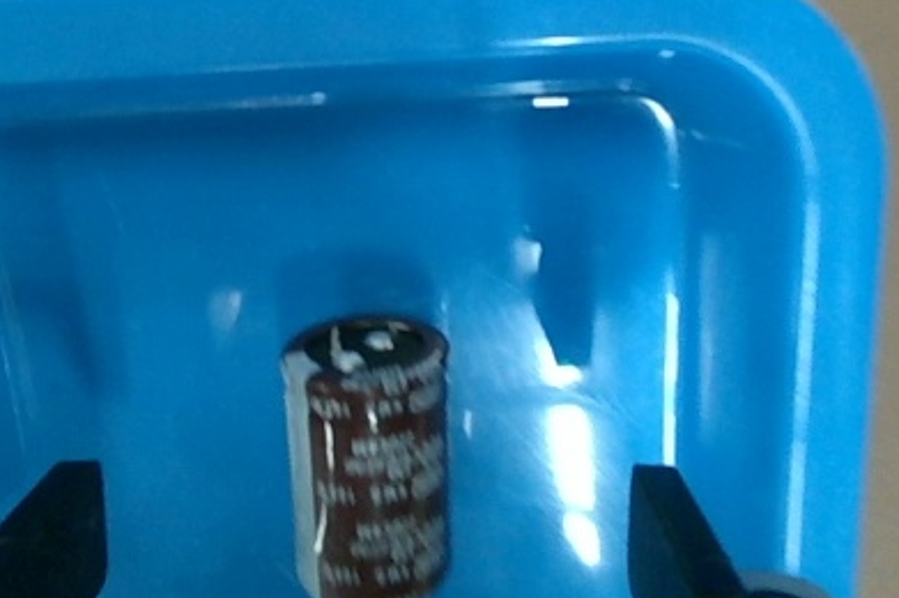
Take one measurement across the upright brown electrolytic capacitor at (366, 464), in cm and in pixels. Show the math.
Real size: about 2.8 cm
Edges: (289, 465), (446, 463)
Size in pixels = sqrt((446 - 289)^2 + (465 - 463)^2) = 157 px
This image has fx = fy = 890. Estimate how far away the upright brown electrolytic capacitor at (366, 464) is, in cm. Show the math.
Depth = focal length * real size / size in pixels = 890 * 2.8 / 157 = 15.9 cm
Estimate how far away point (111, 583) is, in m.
0.191
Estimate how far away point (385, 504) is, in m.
0.152
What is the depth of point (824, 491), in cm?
14.9
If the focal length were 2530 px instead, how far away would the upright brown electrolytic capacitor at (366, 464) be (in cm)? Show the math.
Depth = focal length * real size / size in pixels = 2530 * 2.8 / 157 = 45.1 cm
